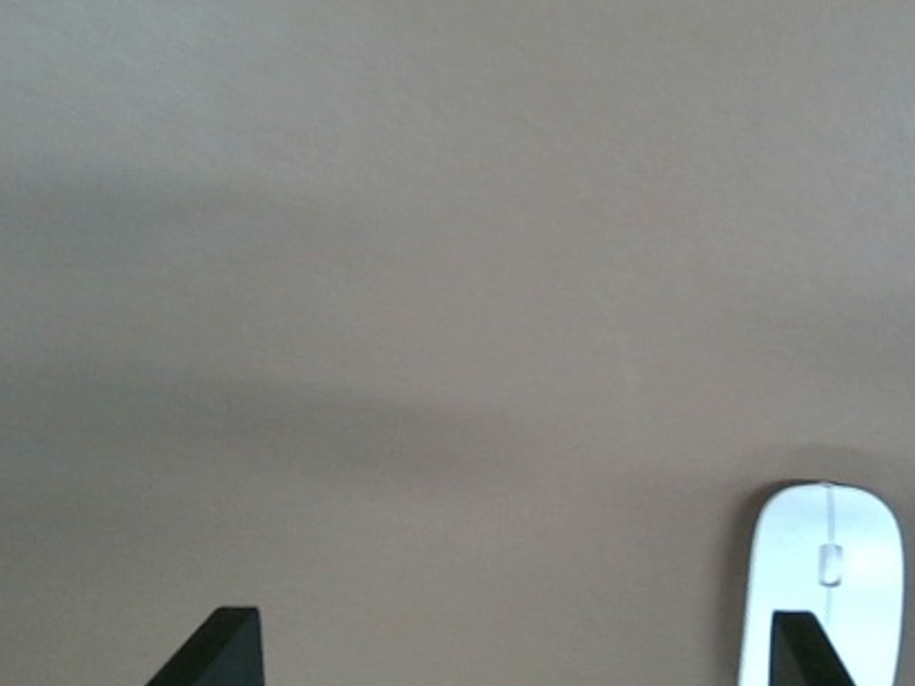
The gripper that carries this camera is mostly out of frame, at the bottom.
What's the depth of the white mouse at (827, 551) in this frame? Spell it out.
=> thirty-two centimetres
teleop check: sideways distance from claw to the white mouse at (827, 551)? Spell it out.
=> right: ten centimetres
